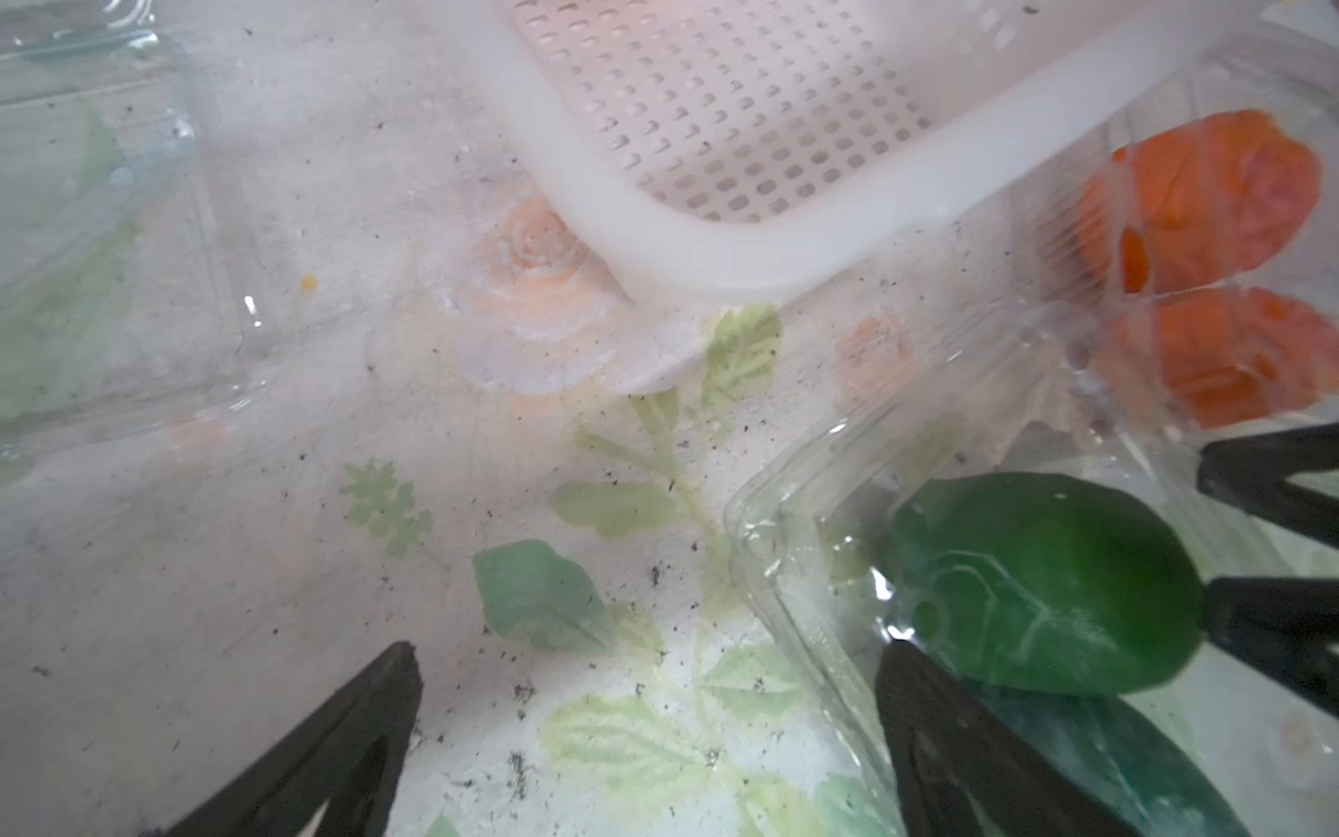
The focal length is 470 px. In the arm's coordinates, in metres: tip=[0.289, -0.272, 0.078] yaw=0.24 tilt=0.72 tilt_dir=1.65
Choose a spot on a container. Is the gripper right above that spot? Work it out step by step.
Container: at (736, 137)
Spot straight below the gripper: (629, 613)
Offset right in the image: about 0.047 m
Offset up in the image: about 0.182 m
Image right, in the arm's axes = (cos(yaw), sin(yaw)) = (cos(0.24), sin(0.24)) = (0.971, 0.238)
Image up, in the arm's axes = (-sin(yaw), cos(yaw)) = (-0.238, 0.971)
Move = offset right * image right + offset up * image up = 0.047 * (0.971, 0.238) + 0.182 * (-0.238, 0.971) = (0.002, 0.188) m
Target = tip + move = (0.289, -0.272) + (0.002, 0.188) = (0.291, -0.084) m
Length of the move = sqrt(0.002^2 + 0.188^2) = 0.188 m
Lined up (within 0.02 m)? 0.188 >= 0.02, so no
